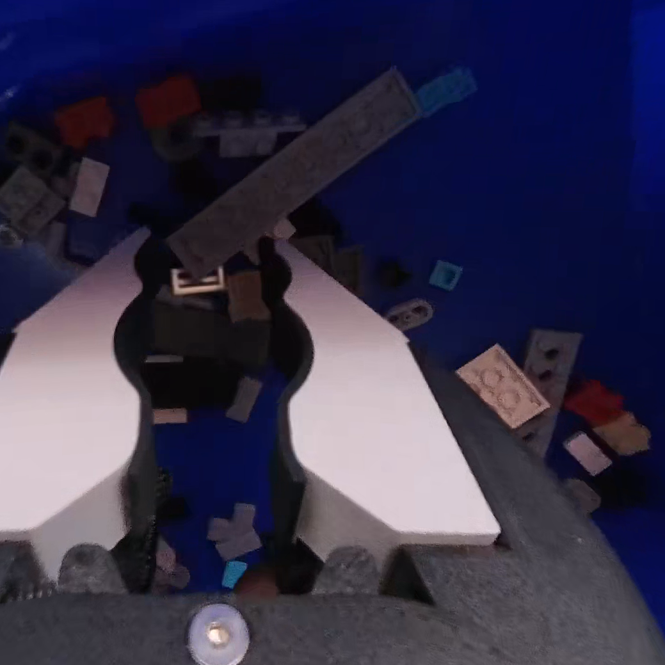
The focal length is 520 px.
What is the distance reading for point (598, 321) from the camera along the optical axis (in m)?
0.193

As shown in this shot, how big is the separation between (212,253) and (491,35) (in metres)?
0.099

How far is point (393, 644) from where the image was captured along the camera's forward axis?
0.056 m

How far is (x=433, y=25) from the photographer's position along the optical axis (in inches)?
5.68

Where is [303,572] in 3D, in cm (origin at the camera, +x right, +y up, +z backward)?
(-1.4, -8.7, -20.0)

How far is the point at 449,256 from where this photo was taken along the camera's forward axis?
0.568 ft

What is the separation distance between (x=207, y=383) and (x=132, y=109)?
8.8 centimetres

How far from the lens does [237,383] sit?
17.0 cm

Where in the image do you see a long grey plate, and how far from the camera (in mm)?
[298, 174], 145 mm

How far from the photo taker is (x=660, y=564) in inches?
7.95

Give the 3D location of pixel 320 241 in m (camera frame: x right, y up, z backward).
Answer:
(-0.006, 0.028, -0.158)

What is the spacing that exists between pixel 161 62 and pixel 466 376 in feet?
0.444

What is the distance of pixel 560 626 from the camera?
0.066m

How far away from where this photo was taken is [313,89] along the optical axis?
0.142 meters

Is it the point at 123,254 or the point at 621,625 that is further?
the point at 123,254

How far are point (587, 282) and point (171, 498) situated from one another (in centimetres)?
15.9
